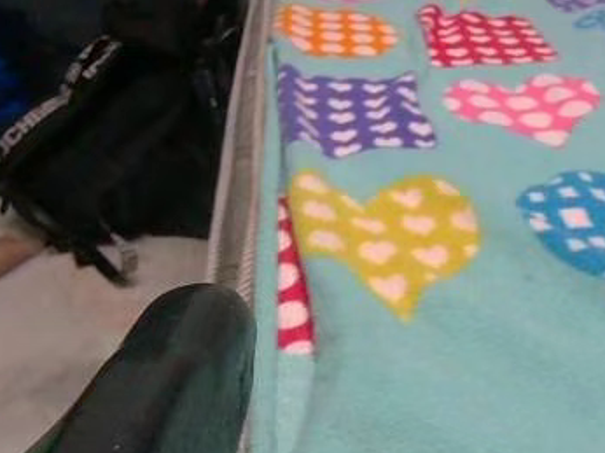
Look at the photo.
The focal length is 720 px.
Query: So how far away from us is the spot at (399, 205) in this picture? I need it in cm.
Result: ~42.7 centimeters
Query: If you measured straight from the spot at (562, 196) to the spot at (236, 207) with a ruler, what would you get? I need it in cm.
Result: ~21.1 centimeters
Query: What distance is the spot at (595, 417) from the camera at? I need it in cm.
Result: ~28.4 centimeters
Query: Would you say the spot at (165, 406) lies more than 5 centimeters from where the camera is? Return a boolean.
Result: true
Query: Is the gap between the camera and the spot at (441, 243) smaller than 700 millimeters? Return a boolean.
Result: true
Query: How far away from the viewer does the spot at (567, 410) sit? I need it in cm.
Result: ~28.7 centimeters
